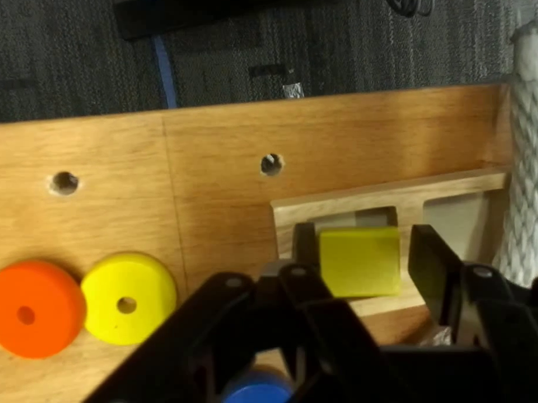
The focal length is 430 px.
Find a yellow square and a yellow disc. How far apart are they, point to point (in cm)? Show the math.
Yellow square: at (360, 263), depth: about 16.5 cm
Yellow disc: at (129, 281), depth: about 16.6 cm
Offset across the image: about 9.0 cm
Depth offset = 16.6 - 16.5 = 0.1 cm
Distance = sqrt(offset across the image^2 + depth offset^2) = sqrt(9.0^2 + 0.1^2) = 9.0 cm
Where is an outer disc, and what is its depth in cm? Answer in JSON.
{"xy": [38, 301], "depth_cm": 15.5}
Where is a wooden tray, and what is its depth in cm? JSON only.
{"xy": [408, 192], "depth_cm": 17.6}
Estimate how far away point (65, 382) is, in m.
0.179
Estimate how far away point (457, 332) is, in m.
0.126
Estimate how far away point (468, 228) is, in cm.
19.2
